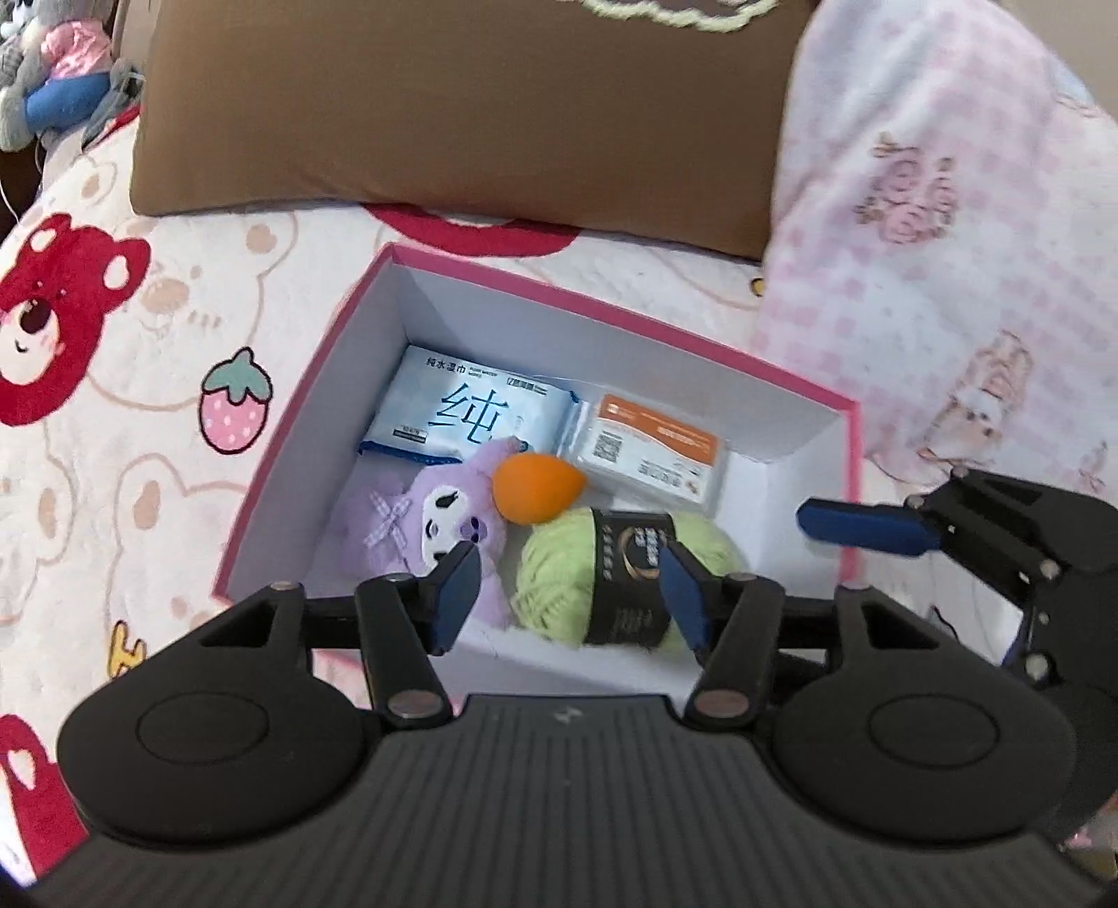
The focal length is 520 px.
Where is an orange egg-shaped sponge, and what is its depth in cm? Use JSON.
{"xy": [533, 487], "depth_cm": 27.2}
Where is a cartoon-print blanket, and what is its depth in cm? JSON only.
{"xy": [898, 295], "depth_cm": 29.6}
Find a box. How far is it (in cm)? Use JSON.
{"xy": [794, 439], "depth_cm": 31.8}
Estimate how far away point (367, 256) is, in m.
0.370
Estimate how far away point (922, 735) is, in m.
0.045
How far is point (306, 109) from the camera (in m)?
0.299
